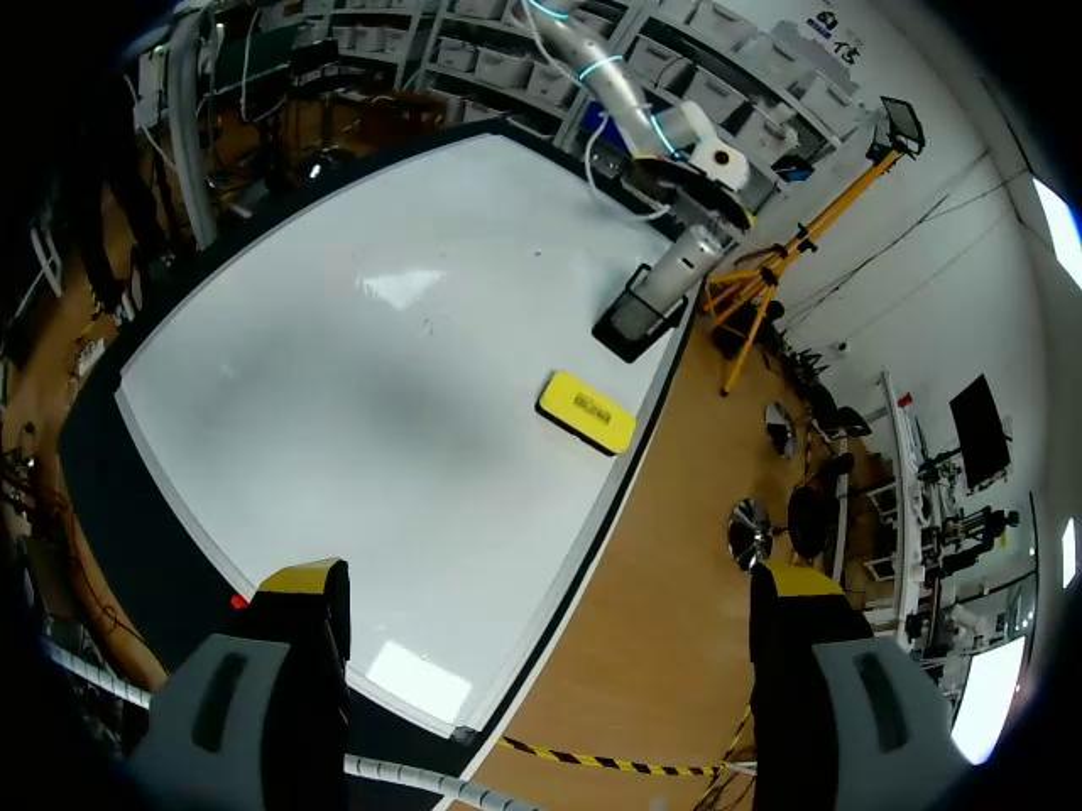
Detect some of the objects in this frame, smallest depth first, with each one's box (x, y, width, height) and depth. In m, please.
- white desk: [117, 135, 563, 602]; 0.327 m
- yellow whiteboard eraser: [536, 370, 100, 86]; 0.383 m
- yellow tripod: [703, 149, 208, 246]; 1.774 m

